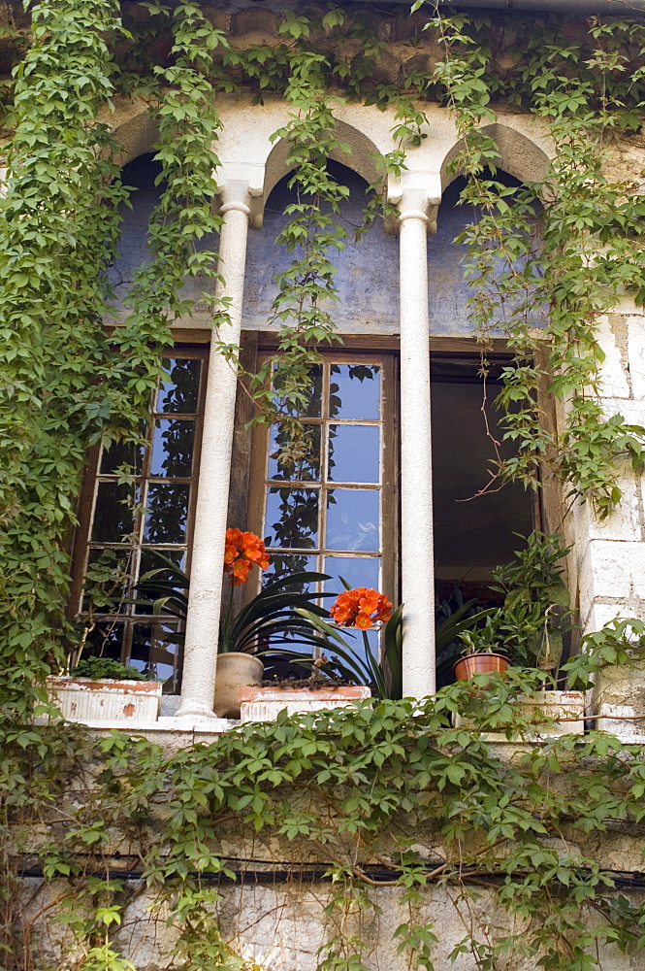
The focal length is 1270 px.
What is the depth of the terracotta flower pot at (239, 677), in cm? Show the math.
Opposite edges: (238, 652), (238, 719)
True size ≈ 26.1 cm
Apparent size = 719 − 652 = 67 px
Distance = focal length × true size ÷ apparent size = 1270 × 26.1 ÷ 67 = 494.7 cm
